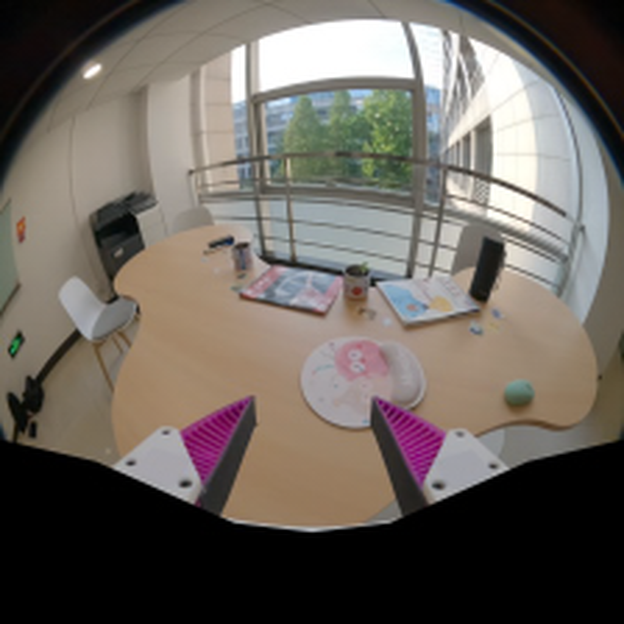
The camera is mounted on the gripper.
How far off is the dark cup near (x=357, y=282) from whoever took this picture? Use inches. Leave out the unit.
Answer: 25.2
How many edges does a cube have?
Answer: A cube has 12 edges.
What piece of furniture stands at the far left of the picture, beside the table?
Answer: A white chair
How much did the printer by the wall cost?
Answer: Can't tell from the photo
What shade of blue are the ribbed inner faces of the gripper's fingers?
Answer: They aren't blue; the ribbed inner faces are bright magenta.
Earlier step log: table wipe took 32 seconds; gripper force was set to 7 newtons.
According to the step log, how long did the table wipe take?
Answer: The table wipe took 32 seconds.
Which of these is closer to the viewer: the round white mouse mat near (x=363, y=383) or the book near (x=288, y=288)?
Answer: round white mouse mat
